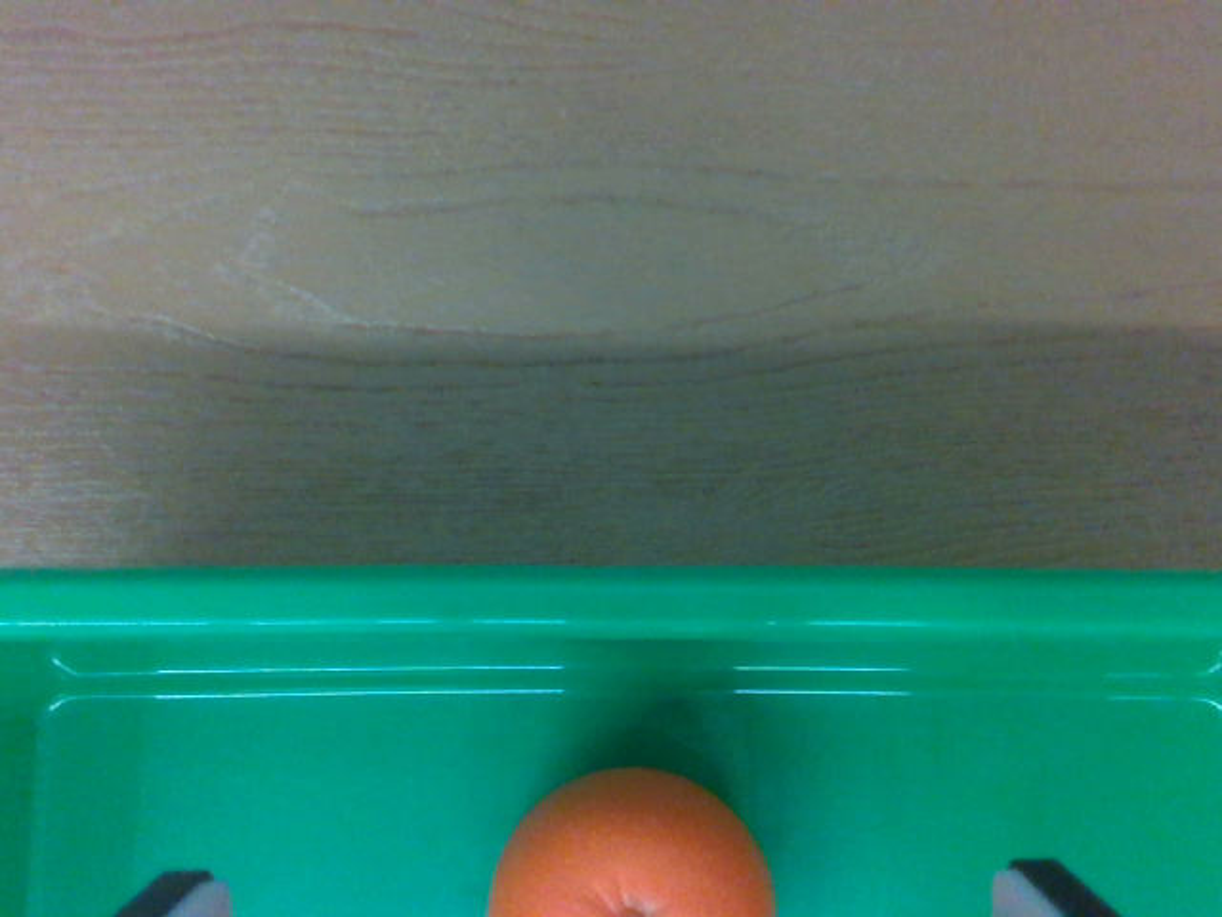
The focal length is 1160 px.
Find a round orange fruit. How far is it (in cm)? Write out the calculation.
Location: (632, 845)
Opposite edges: (508, 842), (755, 842)
Size in pixels = 755 − 508 = 247 px
Actual size ≈ 6.1 cm
Distance from the camera = focal length × actual size ÷ size in pixels = 1160 × 6.1 ÷ 247 = 28.6 cm
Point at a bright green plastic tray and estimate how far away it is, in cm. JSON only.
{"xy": [611, 604], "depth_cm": 21.6}
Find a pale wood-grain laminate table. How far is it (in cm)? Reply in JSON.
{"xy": [611, 249], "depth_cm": 35.4}
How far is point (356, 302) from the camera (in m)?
0.355
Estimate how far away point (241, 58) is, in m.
0.363
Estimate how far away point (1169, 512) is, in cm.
34.7
